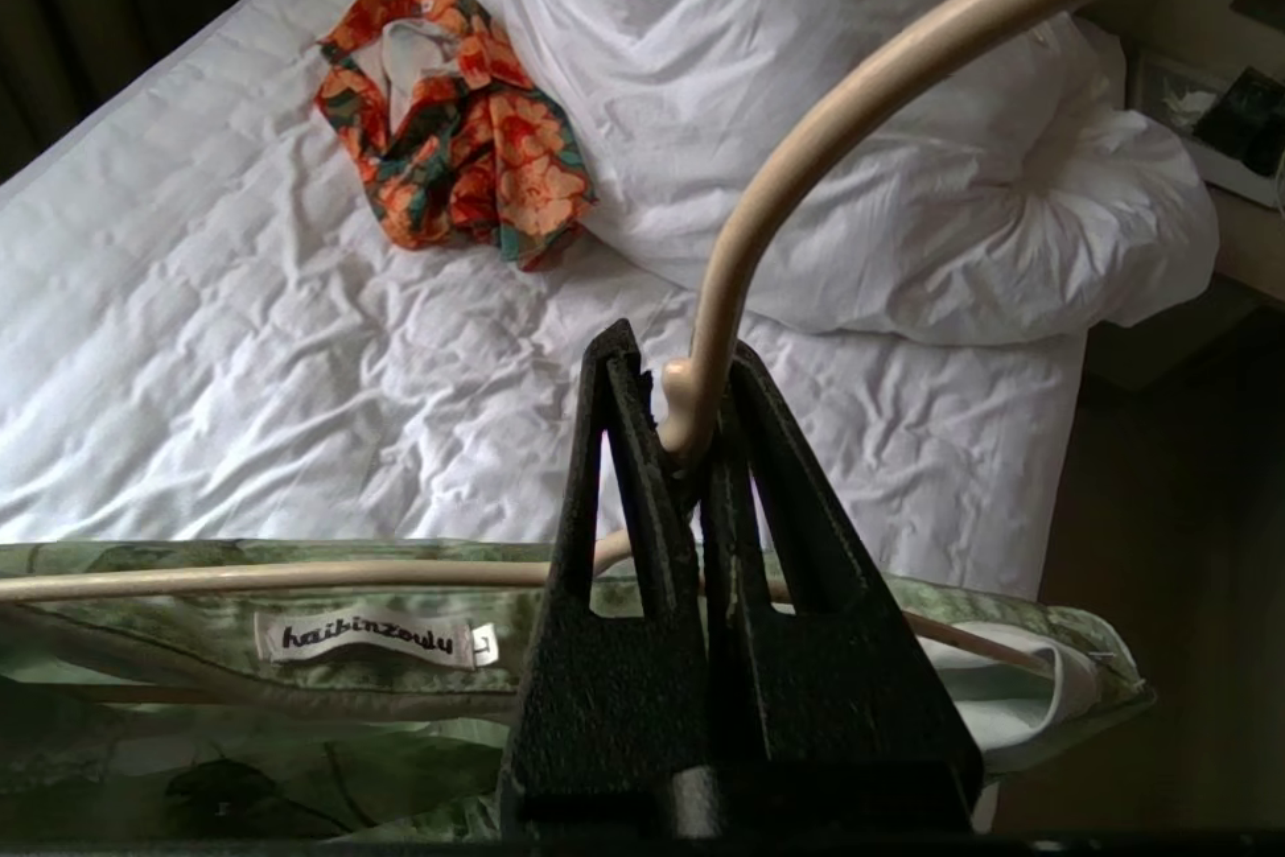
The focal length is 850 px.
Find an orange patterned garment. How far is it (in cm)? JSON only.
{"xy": [456, 135], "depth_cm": 91.0}
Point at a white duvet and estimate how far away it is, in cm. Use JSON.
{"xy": [157, 357], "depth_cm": 82.9}
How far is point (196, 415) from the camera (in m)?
0.805
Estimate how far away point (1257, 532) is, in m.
1.532
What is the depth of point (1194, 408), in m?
1.862
